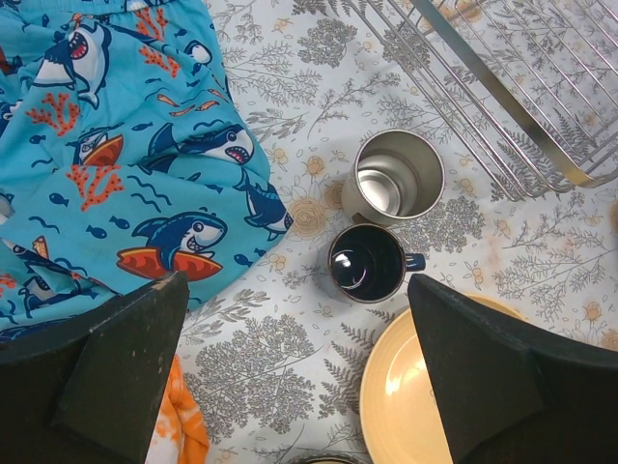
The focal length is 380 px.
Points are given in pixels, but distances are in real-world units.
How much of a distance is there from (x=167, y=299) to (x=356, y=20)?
41.2 cm

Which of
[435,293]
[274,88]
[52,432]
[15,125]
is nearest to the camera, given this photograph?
[52,432]

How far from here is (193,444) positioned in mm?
312

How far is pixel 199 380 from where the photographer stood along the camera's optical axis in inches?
13.52

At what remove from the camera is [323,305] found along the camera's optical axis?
0.368 meters

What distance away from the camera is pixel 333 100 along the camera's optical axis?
405 millimetres

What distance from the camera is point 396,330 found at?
0.349m

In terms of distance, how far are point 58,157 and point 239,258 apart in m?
0.186

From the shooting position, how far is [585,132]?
43.5 centimetres

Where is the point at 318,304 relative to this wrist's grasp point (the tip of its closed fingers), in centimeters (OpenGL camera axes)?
(1.8, -4.9, -21.8)

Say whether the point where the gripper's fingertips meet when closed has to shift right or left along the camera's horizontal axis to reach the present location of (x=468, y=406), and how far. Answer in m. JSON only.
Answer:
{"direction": "right", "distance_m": 0.045}

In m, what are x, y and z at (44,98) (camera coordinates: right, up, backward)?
(-0.219, 0.117, -0.319)

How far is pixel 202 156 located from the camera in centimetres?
33.3

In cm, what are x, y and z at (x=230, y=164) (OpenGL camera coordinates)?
(-6.2, 6.2, -33.2)

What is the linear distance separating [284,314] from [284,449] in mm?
121

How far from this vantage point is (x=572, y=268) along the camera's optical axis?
406 millimetres

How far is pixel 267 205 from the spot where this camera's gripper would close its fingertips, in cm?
19.9

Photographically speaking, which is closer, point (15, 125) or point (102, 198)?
point (102, 198)

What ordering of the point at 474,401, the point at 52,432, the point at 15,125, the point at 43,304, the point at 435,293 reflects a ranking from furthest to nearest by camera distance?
the point at 15,125, the point at 43,304, the point at 435,293, the point at 474,401, the point at 52,432

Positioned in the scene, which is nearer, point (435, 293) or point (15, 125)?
point (435, 293)

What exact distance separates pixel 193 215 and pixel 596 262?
42.7cm

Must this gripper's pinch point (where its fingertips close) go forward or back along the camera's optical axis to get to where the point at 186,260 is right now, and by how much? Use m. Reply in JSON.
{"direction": "forward", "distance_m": 0.170}

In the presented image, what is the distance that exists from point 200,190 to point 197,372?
0.543 feet

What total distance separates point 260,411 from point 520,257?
0.310 metres

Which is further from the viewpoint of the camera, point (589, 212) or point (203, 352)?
point (589, 212)

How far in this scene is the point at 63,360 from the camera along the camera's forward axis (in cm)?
7.3

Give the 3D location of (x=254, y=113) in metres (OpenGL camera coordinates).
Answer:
(-0.049, 0.126, -0.392)
